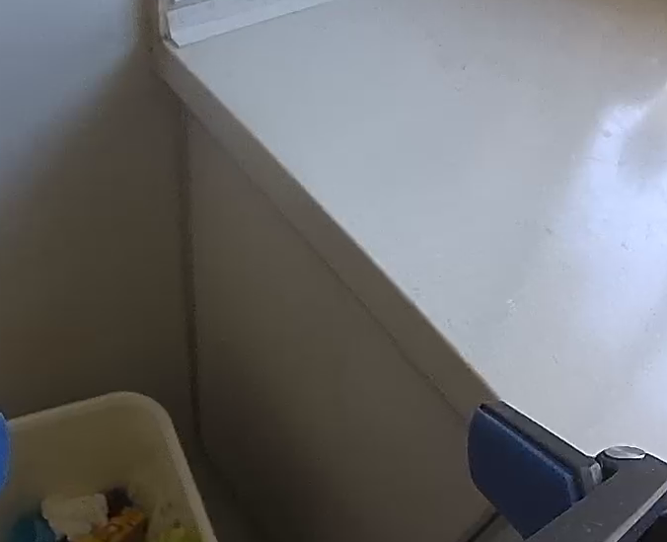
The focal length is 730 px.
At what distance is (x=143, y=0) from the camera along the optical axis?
48.3 cm

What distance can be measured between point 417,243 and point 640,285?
13.2cm

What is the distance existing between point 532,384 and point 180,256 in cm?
42.3

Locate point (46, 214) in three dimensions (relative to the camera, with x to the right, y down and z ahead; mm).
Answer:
(-227, -44, 562)

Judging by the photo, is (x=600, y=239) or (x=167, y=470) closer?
(x=600, y=239)

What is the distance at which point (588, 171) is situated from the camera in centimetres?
44.9

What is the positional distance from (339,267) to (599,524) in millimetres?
350

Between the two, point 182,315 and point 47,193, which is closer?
point 47,193

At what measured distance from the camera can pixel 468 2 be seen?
22.40 inches

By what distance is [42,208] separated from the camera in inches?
21.89

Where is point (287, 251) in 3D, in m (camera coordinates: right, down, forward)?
(-0.030, -0.013, 0.496)

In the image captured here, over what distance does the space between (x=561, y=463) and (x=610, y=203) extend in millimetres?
366

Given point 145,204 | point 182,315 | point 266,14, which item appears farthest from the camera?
point 182,315

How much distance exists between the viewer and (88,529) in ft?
2.18

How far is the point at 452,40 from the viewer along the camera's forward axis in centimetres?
52.4

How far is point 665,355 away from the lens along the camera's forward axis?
0.37 metres

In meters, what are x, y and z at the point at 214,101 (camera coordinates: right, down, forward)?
(-0.075, -0.108, 0.464)

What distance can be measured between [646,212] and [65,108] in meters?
0.40

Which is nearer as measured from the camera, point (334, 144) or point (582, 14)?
point (334, 144)

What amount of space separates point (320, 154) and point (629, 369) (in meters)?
0.21

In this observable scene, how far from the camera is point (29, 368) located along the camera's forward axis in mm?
674

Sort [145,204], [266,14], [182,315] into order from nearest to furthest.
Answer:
[266,14], [145,204], [182,315]

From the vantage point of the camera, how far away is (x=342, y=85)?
471mm
